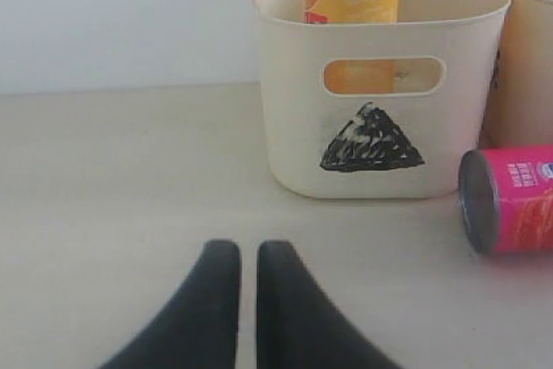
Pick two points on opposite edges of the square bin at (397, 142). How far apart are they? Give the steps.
True span ≈ 15.9 cm
Edge pixels: (260, 76), (493, 63)
Span in pixels = √((493 - 260)² + (76 - 63)²) = 233 px
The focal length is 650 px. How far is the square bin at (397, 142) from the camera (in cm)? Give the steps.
Depth = focal length · true span / span in pixels = 650 · 15.9 / 233 = 44.4 cm
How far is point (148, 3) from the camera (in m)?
0.65
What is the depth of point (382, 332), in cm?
37.5
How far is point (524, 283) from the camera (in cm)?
40.6
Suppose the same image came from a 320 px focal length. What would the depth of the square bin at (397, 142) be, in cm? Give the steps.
Depth = focal length · true span / span in pixels = 320 · 15.9 / 233 = 21.8 cm
